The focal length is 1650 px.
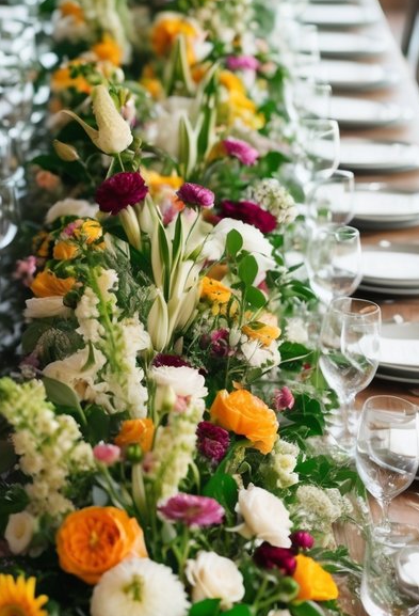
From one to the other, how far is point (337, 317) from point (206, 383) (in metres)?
0.28

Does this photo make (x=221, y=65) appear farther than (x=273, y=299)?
Yes

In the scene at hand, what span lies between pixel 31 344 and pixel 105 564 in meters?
0.57

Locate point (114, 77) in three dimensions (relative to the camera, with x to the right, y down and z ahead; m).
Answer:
(-0.18, -0.43, 3.08)

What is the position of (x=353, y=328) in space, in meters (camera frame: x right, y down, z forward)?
(0.20, 0.03, 2.31)

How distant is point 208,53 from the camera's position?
365cm

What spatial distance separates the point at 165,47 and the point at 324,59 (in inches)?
48.5

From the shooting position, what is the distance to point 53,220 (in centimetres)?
263

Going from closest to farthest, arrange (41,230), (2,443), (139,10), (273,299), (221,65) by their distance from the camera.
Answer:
1. (2,443)
2. (273,299)
3. (41,230)
4. (221,65)
5. (139,10)

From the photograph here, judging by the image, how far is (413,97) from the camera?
4462 mm

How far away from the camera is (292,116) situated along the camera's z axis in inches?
144

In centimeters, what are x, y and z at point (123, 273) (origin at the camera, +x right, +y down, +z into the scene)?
(-11, -4, 215)

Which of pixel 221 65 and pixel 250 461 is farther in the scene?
pixel 221 65

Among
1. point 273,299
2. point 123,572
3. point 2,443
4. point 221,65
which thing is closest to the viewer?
point 123,572

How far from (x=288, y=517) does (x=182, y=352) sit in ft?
1.36

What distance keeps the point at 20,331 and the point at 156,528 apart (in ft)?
3.50

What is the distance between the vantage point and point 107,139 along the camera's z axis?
2219mm

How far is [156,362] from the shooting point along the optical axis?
201 cm

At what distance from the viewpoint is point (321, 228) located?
2.88m

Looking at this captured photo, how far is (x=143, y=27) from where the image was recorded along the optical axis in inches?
160

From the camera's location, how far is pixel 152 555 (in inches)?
66.2

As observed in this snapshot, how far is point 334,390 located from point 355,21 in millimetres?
3116

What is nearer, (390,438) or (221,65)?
(390,438)
